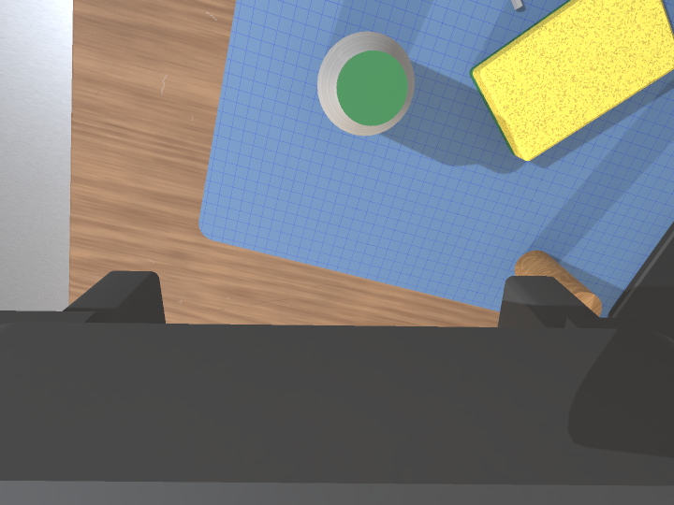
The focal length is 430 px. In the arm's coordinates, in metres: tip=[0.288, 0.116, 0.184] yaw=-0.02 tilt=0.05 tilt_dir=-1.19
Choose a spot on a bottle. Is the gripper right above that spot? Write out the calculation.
Bottle: at (366, 83)
Going straight down, the gripper lands at: (329, 157)
Offset right in the image ≈ 0.015 m
Offset up in the image ≈ 0.051 m
Image right, in the arm's axes = (cos(yaw), sin(yaw)) = (cos(-0.02), sin(-0.02)) = (1.000, -0.020)
Image up, in the arm's axes = (-sin(yaw), cos(yaw)) = (0.020, 1.000)
Move = offset right × image right + offset up × image up = 0.015 × (1.000, -0.020) + 0.051 × (0.020, 1.000) = (0.016, 0.051) m
Goal = tip + move = (0.288, 0.116) + (0.016, 0.051) = (0.304, 0.167) m
Distance to move = √(0.016² + 0.051²) = 0.053 m
Lined up (within 0.02 m)? 0.053 ≥ 0.02, so no
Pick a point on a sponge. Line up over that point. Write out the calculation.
Sponge: at (573, 69)
Going straight down, the gripper lands at: (329, 157)
Offset right in the image ≈ 0.144 m
Offset up in the image ≈ 0.058 m
Image right, in the arm's axes = (cos(yaw), sin(yaw)) = (cos(-0.02), sin(-0.02)) = (1.000, -0.020)
Image up, in the arm's axes = (-sin(yaw), cos(yaw)) = (0.020, 1.000)
Move = offset right × image right + offset up × image up = 0.144 × (1.000, -0.020) + 0.058 × (0.020, 1.000) = (0.145, 0.055) m
Goal = tip + move = (0.288, 0.116) + (0.145, 0.055) = (0.433, 0.171) m
Distance to move = √(0.145² + 0.055²) = 0.155 m
Lined up before moving (within 0.02 m)? 0.155 ≥ 0.02, so no
